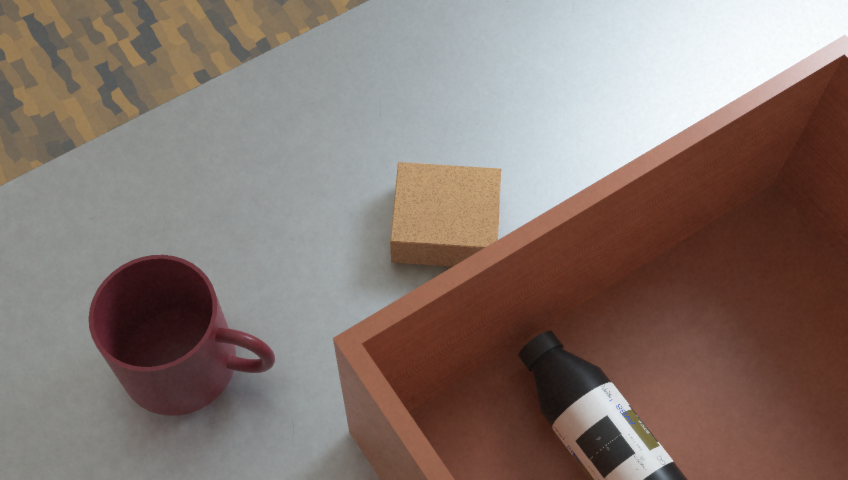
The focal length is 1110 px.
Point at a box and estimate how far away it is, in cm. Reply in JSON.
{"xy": [443, 213], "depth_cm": 83.3}
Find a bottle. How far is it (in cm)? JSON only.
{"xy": [593, 416], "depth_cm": 73.9}
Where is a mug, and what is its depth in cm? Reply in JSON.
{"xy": [165, 327], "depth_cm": 82.2}
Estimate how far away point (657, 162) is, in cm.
69.6
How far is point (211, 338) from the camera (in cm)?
73.6
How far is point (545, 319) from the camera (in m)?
0.810
